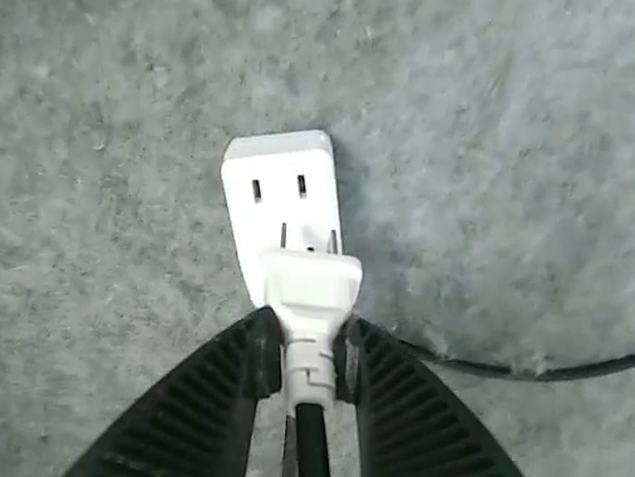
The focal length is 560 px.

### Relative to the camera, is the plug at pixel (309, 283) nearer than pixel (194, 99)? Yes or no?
Yes

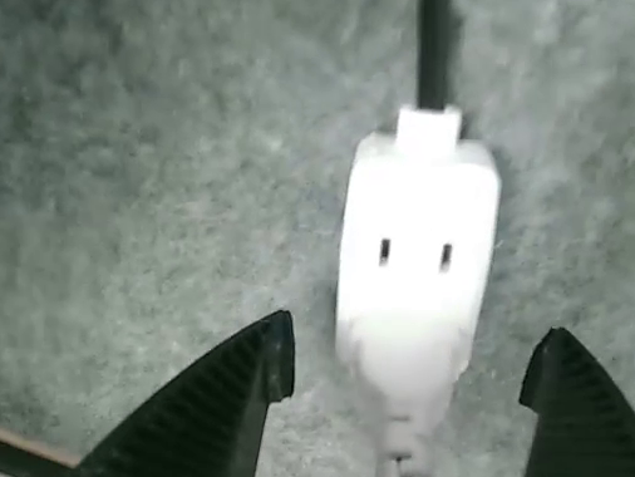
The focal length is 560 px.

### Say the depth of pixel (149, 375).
15.9 centimetres

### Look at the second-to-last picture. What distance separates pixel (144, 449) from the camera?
8.8 centimetres

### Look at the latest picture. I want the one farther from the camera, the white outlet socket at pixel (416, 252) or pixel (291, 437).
Pixel (291, 437)

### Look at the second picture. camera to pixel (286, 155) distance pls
12.2 centimetres

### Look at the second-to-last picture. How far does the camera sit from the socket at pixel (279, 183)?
15.2 centimetres

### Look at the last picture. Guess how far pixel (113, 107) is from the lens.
12.1 centimetres

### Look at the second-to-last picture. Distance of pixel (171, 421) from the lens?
9.5 centimetres

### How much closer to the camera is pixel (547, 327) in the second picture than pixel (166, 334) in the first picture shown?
5.4 centimetres

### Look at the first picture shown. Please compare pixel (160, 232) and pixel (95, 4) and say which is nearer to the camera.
Pixel (95, 4)

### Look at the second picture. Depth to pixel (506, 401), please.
15.2 centimetres

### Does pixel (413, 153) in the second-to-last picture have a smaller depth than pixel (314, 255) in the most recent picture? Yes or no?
No

